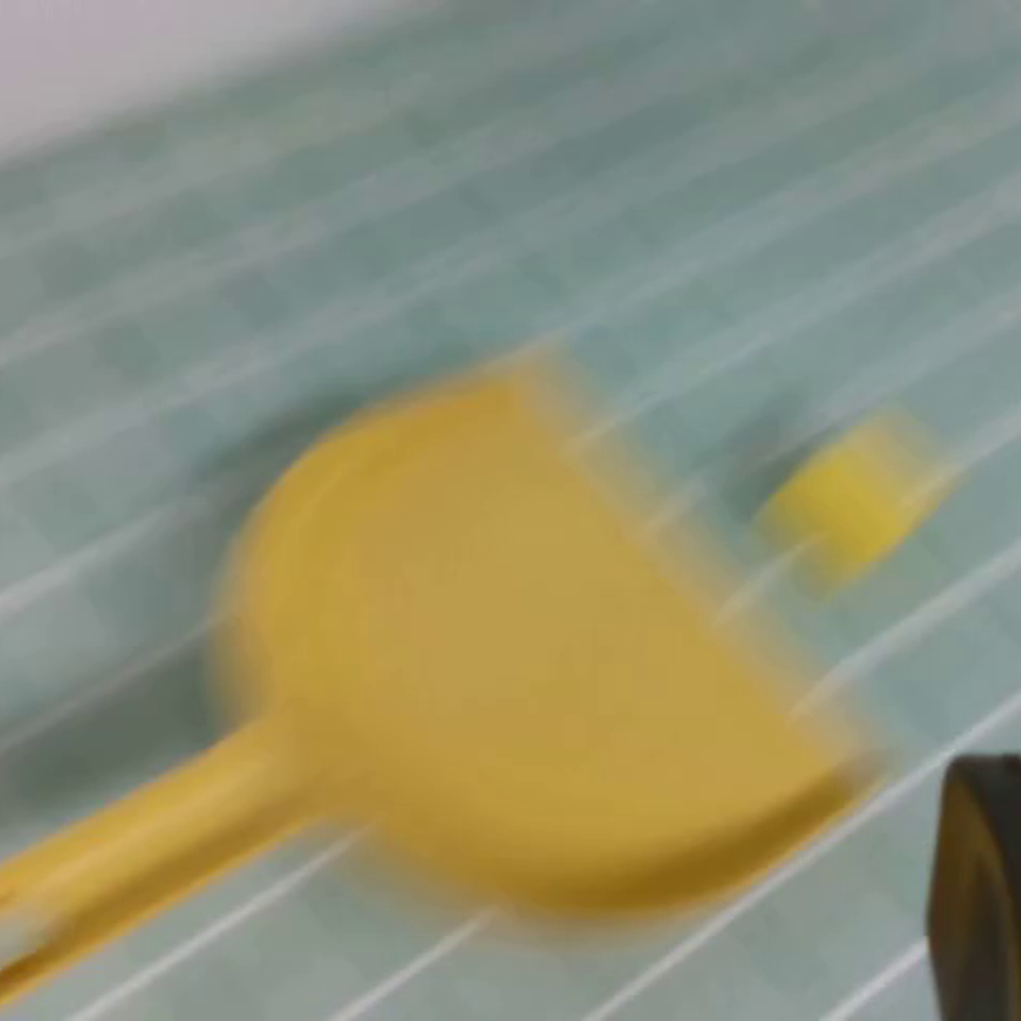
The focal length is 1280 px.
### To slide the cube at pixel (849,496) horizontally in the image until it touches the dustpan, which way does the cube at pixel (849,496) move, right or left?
left

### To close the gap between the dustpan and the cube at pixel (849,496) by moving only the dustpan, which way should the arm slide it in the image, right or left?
right

